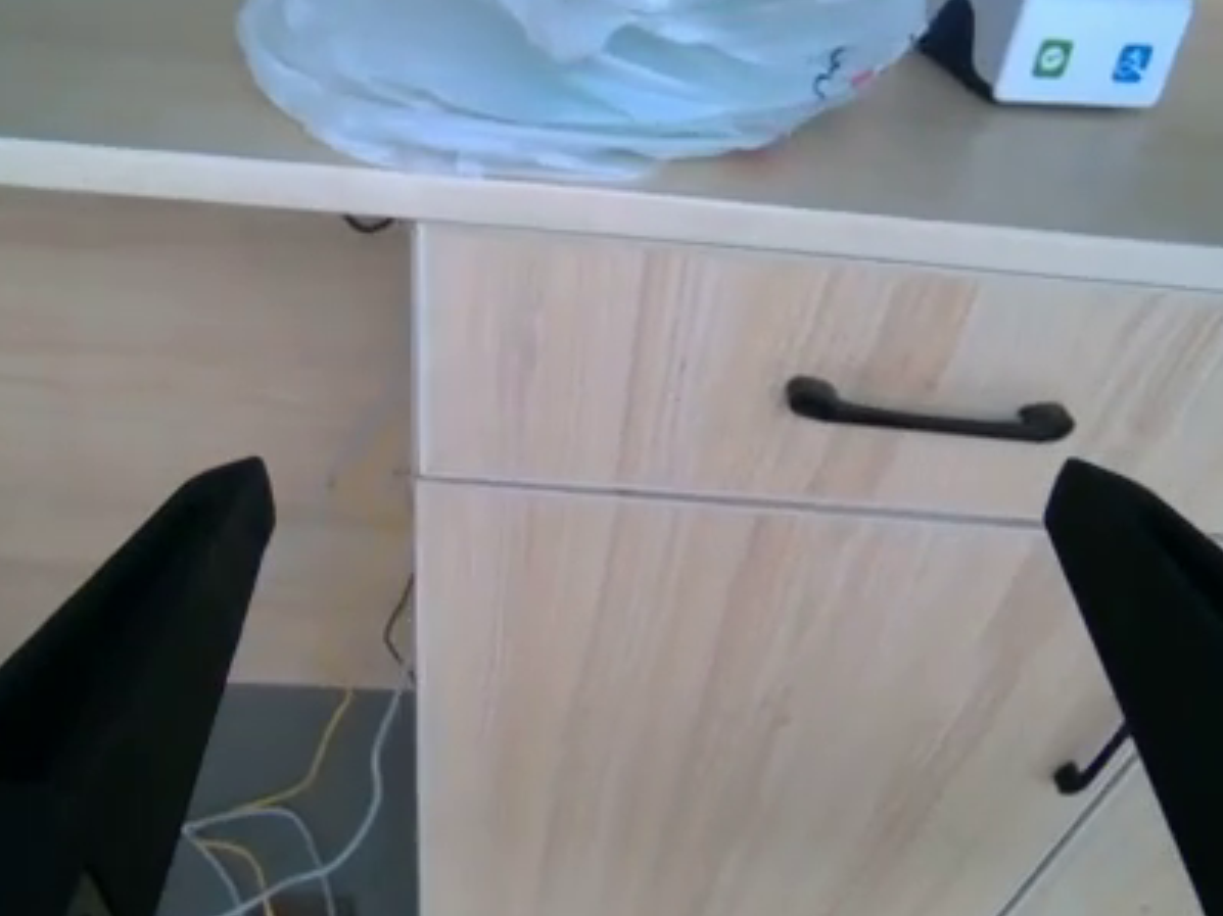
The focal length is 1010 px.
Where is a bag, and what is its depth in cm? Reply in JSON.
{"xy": [583, 68], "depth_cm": 35.5}
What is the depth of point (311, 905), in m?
1.100
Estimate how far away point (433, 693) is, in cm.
56.2
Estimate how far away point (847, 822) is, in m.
0.659
